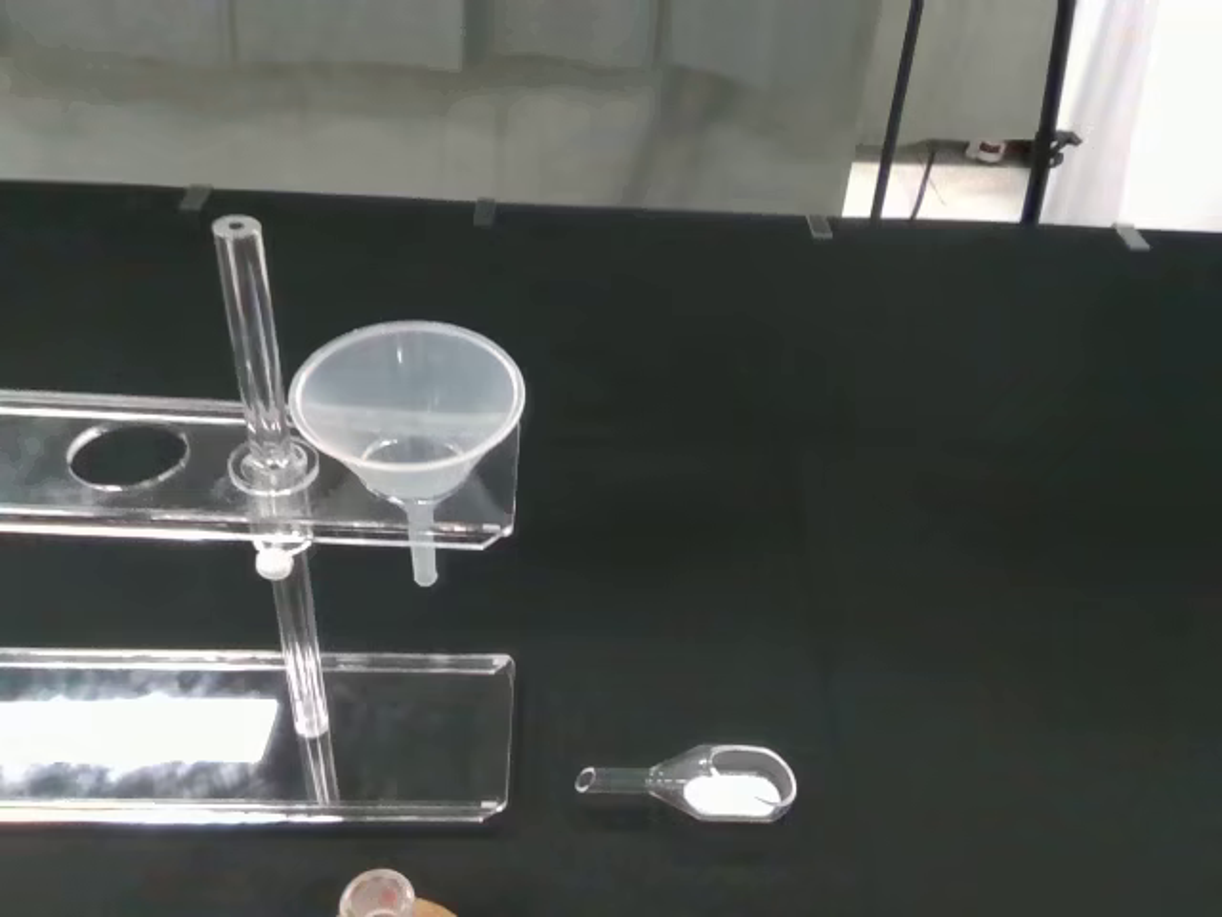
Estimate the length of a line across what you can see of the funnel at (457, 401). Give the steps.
Physical size ~ 7.7 cm
Edges: (360, 478), (512, 359)
Size in the image = sqrt((512 - 360)**2 + (478 - 359)**2) = 193 px
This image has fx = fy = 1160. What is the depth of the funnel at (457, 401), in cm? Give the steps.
Depth = focal length * physical size / size in the image = 1160 * 7.7 / 193 = 46.3 cm
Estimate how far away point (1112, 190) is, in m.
1.468
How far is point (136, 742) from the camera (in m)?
0.577
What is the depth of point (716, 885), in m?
0.537
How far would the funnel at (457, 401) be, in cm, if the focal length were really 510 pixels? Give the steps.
Depth = focal length * physical size / size in the image = 510 * 7.7 / 193 = 20.3 cm
